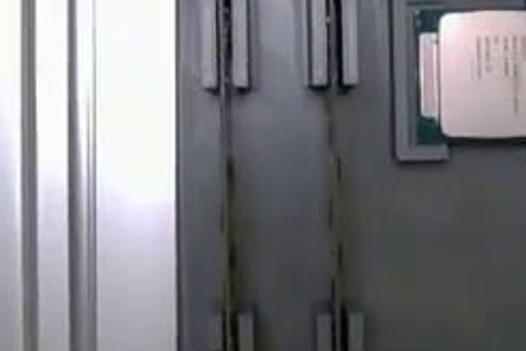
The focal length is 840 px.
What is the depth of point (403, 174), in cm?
29.1
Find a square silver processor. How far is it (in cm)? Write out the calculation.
Pixel: (494, 65)
Endpoints: (494, 11), (494, 138)
Apparent size = 138 - 11 = 127 px
Actual size ~ 4.1 cm
Depth = focal length * actual size / apparent size = 840 * 4.1 / 127 = 27.1 cm
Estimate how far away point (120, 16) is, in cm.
30.4
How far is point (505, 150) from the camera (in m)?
0.289
